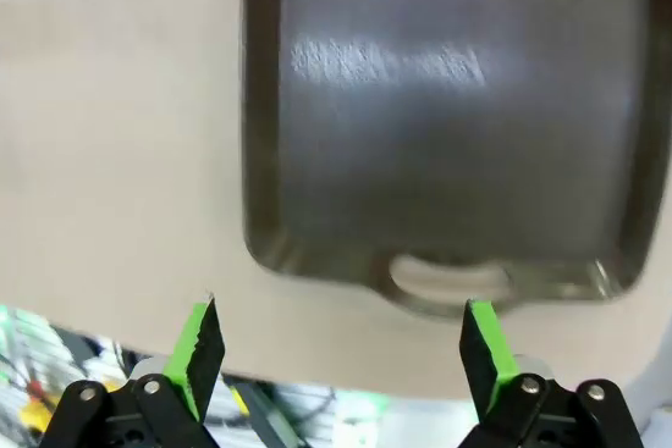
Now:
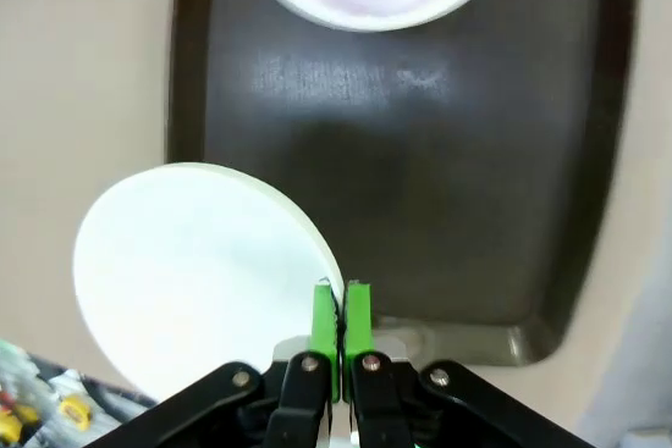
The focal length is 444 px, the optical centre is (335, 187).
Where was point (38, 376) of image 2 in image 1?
[71, 363]
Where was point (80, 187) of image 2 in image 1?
[137, 136]
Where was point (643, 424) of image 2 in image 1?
[671, 400]
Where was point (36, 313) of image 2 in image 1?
[79, 282]
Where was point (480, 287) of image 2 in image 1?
[562, 219]
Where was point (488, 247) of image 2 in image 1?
[568, 176]
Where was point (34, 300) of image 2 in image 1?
[78, 269]
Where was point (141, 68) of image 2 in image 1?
[210, 5]
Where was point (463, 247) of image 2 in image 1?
[546, 176]
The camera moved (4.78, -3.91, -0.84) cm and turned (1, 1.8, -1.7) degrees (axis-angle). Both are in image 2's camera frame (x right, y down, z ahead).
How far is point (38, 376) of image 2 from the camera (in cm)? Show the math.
Same point in image 1: (71, 363)
Lens distortion: too large to triangulate
Depth by eye ≈ 61.3 cm
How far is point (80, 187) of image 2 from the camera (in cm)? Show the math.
Same point in image 1: (137, 136)
Lens distortion: too large to triangulate
Depth by eye ≈ 32.3 cm
